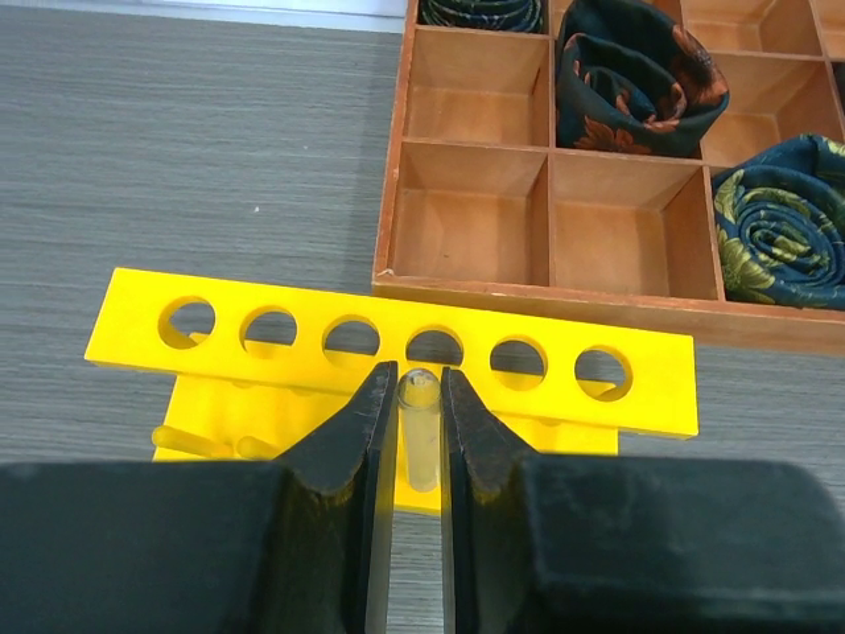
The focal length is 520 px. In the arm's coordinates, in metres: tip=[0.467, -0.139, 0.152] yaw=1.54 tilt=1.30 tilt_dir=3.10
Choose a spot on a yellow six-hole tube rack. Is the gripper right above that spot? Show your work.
Yellow six-hole tube rack: at (247, 399)
Going straight down, the gripper lands at: (414, 377)
Error right in the picture ≈ -0.083 m
Error up in the picture ≈ 0.023 m, ignoring height (the point only appears below the landing spot because of the viewpoint)
Picture right, in the arm's axes = (cos(yaw), sin(yaw)) = (cos(1.54), sin(1.54)) = (0.031, 1.000)
Picture up, in the arm's axes = (-sin(yaw), cos(yaw)) = (-1.000, 0.031)
Move = error right × picture right + error up × picture up = -0.083 × (0.031, 1.000) + 0.023 × (-1.000, 0.031) = (-0.026, -0.082) m
Target = tip + move = (0.467, -0.139) + (-0.026, -0.082) = (0.441, -0.221) m
Length of the move = √((-0.026)² + (-0.082)²) = 0.086 m
Lined up (within 0.02 m)? 0.086 ≥ 0.02, so no
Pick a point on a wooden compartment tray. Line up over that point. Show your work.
Wooden compartment tray: at (499, 218)
Going straight down, the gripper lands at: (414, 377)
Error right in the picture ≈ 0.053 m
Error up in the picture ≈ 0.139 m
Picture right, in the arm's axes = (cos(yaw), sin(yaw)) = (cos(1.54), sin(1.54)) = (0.031, 1.000)
Picture up, in the arm's axes = (-sin(yaw), cos(yaw)) = (-1.000, 0.031)
Move = error right × picture right + error up × picture up = 0.053 × (0.031, 1.000) + 0.139 × (-1.000, 0.031) = (-0.137, 0.057) m
Target = tip + move = (0.467, -0.139) + (-0.137, 0.057) = (0.330, -0.082) m
Length of the move = √((-0.137)² + 0.057²) = 0.148 m
Lined up before the move (within 0.02 m)? 0.148 ≥ 0.02, so no
